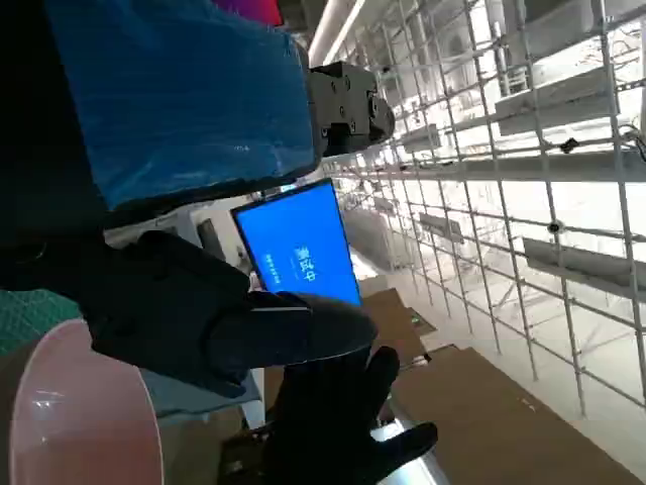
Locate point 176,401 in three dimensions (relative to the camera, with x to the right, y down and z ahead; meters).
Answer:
(-0.405, 0.435, 1.094)

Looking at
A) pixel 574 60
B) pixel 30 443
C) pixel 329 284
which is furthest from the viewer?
pixel 574 60

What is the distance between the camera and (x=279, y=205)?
4.299ft

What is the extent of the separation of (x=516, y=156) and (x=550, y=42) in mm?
905

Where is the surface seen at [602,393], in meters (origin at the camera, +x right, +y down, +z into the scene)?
(2.149, 1.136, 3.003)

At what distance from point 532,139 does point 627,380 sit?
1945 millimetres

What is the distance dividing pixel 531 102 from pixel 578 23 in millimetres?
640

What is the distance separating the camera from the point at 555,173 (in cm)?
294.2

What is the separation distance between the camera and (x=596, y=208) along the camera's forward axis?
285.6 cm

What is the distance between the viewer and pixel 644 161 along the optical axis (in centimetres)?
231.6

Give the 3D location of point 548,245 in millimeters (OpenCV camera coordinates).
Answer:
(1950, -1, 3379)

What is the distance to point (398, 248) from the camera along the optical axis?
598.1cm

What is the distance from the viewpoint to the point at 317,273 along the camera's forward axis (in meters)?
1.411

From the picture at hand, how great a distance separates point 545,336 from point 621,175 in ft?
5.757

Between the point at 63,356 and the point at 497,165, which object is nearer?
the point at 63,356

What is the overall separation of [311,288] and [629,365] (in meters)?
2.797

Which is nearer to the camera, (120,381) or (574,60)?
(120,381)

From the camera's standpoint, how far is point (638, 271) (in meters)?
2.646

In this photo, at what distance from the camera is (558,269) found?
3329 millimetres

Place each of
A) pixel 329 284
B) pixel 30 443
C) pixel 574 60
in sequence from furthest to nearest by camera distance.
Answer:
pixel 574 60, pixel 329 284, pixel 30 443

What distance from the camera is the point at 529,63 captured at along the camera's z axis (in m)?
2.996

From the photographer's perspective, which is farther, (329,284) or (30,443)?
(329,284)

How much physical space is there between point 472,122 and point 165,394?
3713mm
